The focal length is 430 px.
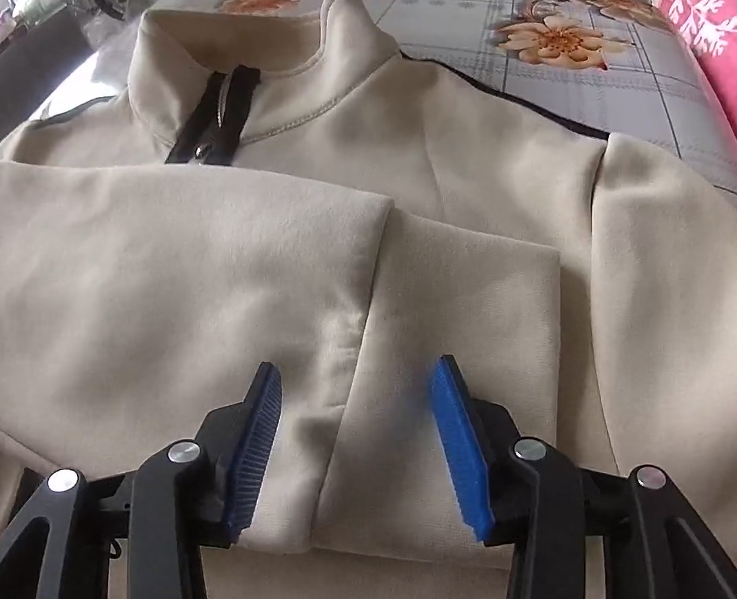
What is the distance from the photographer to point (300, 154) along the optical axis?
19.4 centimetres

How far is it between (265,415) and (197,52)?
0.223m

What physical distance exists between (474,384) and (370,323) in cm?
3.8

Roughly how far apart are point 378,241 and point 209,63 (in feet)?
0.573

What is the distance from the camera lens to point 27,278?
0.184 metres

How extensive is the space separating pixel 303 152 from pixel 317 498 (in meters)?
0.153

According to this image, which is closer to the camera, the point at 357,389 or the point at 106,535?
the point at 106,535

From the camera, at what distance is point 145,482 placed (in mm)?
66

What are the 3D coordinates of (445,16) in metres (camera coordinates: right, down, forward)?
(0.061, -0.214, 0.269)

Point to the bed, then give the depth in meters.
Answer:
(600, 40), 0.227 meters

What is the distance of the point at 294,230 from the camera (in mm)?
146

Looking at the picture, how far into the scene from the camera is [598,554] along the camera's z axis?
3.86 inches

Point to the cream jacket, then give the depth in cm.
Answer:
[496,239], 14.5 cm

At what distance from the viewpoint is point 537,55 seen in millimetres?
229

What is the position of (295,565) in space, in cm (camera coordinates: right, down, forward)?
(-2.2, 8.4, 11.3)

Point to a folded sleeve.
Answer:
[447, 343]

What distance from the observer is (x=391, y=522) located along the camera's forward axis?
0.338ft

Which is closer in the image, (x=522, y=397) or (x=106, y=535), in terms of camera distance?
(x=106, y=535)

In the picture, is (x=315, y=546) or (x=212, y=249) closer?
(x=315, y=546)

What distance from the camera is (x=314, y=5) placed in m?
0.305
